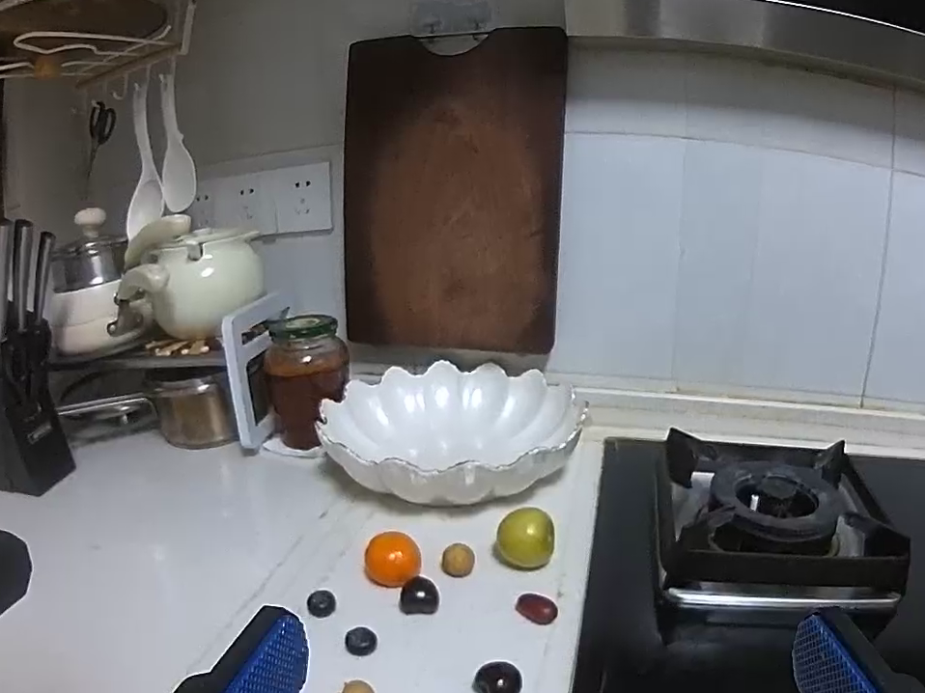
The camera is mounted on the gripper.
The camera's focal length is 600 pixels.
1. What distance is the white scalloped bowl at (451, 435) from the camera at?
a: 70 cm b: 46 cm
a
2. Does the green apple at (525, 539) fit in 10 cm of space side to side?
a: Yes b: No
a
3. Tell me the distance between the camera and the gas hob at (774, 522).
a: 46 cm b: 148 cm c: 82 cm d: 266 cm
a
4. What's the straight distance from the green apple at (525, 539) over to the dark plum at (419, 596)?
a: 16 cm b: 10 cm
b
